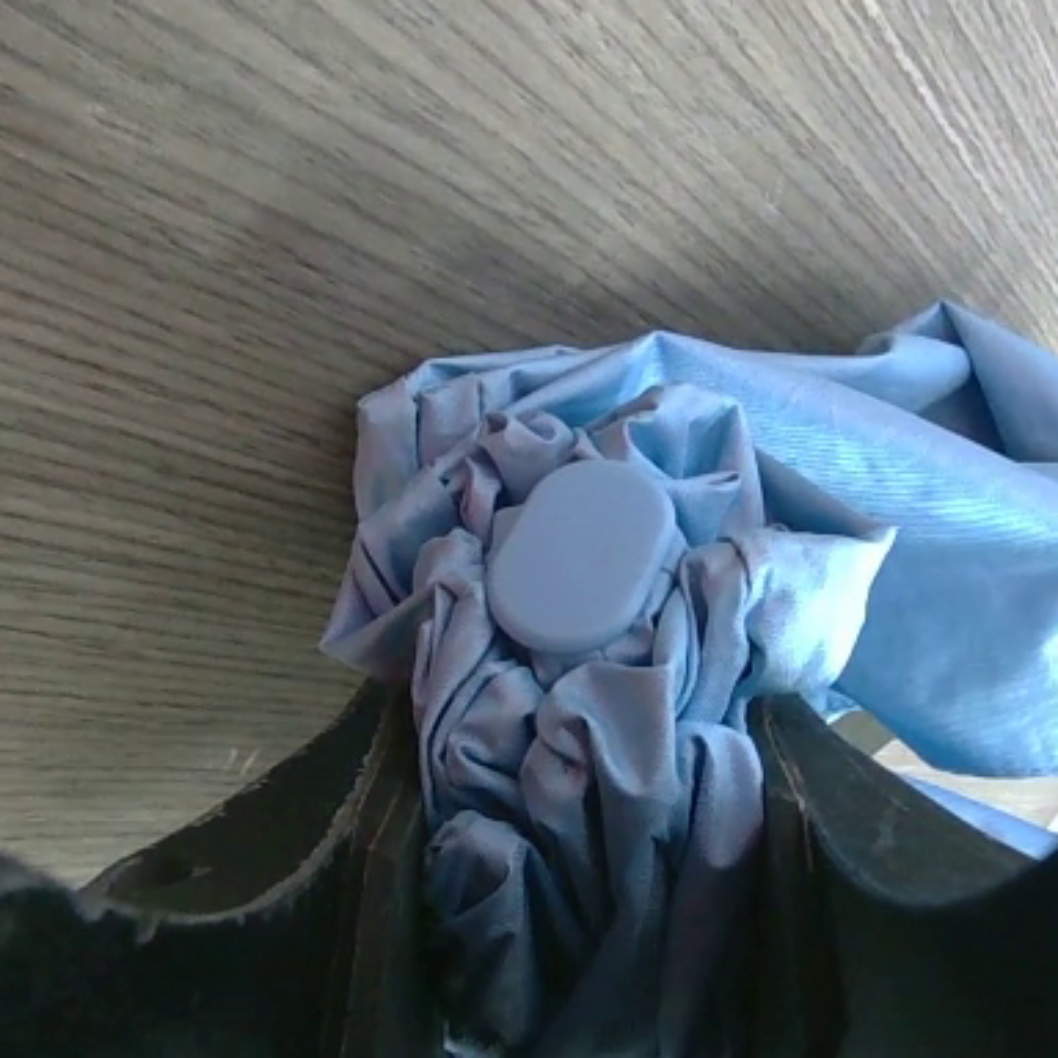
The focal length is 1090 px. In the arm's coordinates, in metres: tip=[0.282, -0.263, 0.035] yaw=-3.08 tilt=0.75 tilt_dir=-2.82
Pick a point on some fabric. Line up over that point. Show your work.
Fabric: pixel (935, 527)
Going straight down, the gripper lands at: (477, 580)
Error right in the image ≈ 0.040 m
Error up in the image ≈ 0.019 m
Image right, in the arm's axes = (cos(yaw), sin(yaw)) = (cos(-3.08), sin(-3.08)) = (-0.998, -0.062)
Image up, in the arm's axes = (-sin(yaw), cos(yaw)) = (0.062, -0.998)
Move = error right × image right + error up × image up = 0.040 × (-0.998, -0.062) + 0.019 × (0.062, -0.998) = (-0.039, -0.021) m
New position = tip + move = (0.282, -0.263) + (-0.039, -0.021) = (0.243, -0.284) m
Length of the move = √((-0.039)² + (-0.021)²) = 0.044 m
Lined up already (within 0.02 m)? 0.044 ≥ 0.02, so no
